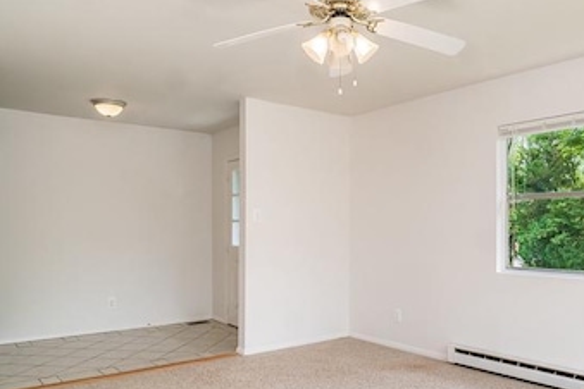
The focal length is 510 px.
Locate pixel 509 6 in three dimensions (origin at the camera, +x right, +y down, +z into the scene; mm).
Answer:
(1209, -1042, 2757)

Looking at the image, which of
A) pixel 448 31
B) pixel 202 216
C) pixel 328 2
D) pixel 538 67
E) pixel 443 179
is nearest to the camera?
pixel 328 2

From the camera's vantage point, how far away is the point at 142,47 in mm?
3690

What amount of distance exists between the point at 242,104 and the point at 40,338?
133 inches

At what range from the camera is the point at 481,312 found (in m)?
4.10

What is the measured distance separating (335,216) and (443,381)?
88.7 inches

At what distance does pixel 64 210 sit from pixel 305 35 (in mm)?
3961

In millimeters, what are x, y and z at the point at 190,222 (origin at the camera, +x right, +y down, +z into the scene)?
(-1269, 384, 6814)

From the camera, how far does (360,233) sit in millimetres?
5458

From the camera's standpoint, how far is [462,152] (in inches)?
171

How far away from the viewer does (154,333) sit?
6.03 metres

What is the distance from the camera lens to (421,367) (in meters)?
4.18

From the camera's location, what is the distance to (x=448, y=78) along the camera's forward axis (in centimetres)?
412

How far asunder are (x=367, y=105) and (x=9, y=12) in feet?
10.1

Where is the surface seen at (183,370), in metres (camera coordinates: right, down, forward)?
(-0.88, 1.49, 4.34)

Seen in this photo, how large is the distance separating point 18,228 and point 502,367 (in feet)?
16.6

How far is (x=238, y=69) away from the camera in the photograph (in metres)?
4.11

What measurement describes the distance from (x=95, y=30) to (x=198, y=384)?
257cm

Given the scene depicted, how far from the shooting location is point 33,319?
582 cm

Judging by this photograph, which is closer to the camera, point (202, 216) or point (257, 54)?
point (257, 54)

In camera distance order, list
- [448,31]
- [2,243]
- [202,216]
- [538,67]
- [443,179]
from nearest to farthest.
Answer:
[448,31] < [538,67] < [443,179] < [2,243] < [202,216]

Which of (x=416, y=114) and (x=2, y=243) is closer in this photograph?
(x=416, y=114)
